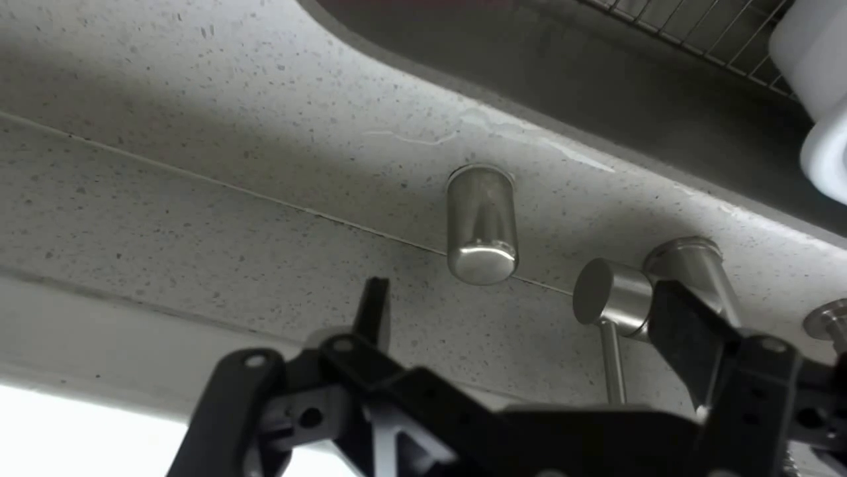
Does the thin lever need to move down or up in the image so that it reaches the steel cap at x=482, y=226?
up
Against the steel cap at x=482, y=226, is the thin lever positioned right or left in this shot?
right
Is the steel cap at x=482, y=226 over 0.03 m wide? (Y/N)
Y
